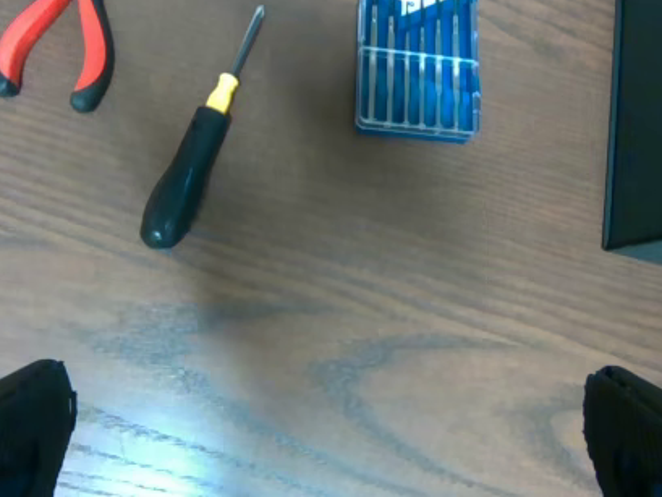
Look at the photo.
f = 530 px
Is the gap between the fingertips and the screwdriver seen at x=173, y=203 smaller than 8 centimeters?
no
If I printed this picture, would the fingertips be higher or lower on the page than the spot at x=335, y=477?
higher
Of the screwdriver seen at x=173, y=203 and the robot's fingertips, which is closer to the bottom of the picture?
the robot's fingertips
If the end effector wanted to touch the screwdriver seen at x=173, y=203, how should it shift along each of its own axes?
left by 7.7 centimeters, then down by 4.0 centimeters, then forward by 16.3 centimeters
